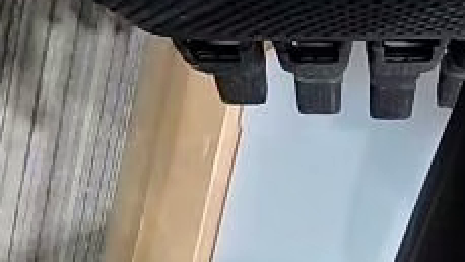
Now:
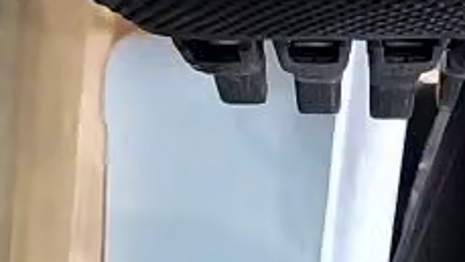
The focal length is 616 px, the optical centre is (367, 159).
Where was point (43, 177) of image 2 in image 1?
[169, 198]
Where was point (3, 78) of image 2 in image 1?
[144, 95]
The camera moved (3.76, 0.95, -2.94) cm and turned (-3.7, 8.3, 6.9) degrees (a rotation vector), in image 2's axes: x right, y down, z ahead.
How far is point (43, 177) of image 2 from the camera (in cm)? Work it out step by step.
Match in image 1: (169, 198)
Lens distortion: small
Corrected for the turn = (169, 198) rotated by (3.7, -8.3, -6.9) degrees = (70, 190)
Parallax in x = 70 - 43 = 27 px
Pixels from centre = 70 - 367 = -297 px
Depth = (focal length * move right - pixels from centre * move ahead) / parallax = (616 * 3.76 - (-297) * (-2.94)) / 27 = (2316.16 - 873.18) / 27 = 1442.98 / 27 = 53.4 cm
